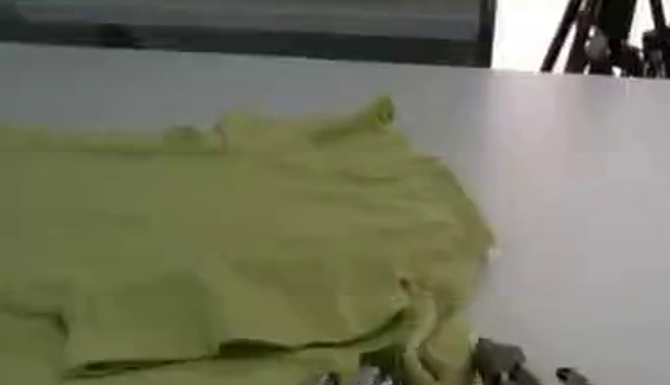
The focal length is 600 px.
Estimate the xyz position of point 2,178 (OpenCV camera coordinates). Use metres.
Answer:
(-0.233, -0.009, 0.462)

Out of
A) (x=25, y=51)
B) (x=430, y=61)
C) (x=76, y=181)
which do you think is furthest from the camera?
(x=430, y=61)

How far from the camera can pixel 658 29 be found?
3.704ft

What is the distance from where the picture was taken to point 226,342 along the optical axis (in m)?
0.277

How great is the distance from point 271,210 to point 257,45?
1.228m

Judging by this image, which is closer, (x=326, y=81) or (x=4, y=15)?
(x=326, y=81)

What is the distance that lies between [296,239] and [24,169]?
237 millimetres

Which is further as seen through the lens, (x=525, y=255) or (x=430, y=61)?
(x=430, y=61)

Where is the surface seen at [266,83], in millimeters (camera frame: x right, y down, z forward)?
(-66, -109, 624)

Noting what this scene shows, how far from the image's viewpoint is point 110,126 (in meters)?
0.542

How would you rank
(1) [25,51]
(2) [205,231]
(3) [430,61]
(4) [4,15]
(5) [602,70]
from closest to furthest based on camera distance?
(2) [205,231] < (1) [25,51] < (5) [602,70] < (4) [4,15] < (3) [430,61]

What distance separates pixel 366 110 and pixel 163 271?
0.230 m

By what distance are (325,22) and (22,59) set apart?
1.880 feet

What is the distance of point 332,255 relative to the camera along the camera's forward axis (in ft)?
1.086

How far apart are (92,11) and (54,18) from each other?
0.266 feet

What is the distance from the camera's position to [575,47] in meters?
1.133

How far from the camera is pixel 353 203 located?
1.292 ft

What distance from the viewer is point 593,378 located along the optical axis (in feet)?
0.831

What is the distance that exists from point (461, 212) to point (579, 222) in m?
0.079

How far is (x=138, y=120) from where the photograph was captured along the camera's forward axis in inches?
21.74

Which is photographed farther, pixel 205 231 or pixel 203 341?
pixel 205 231

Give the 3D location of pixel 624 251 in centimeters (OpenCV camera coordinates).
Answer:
(17.6, 3.5, 33.8)

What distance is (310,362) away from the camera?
26.9cm
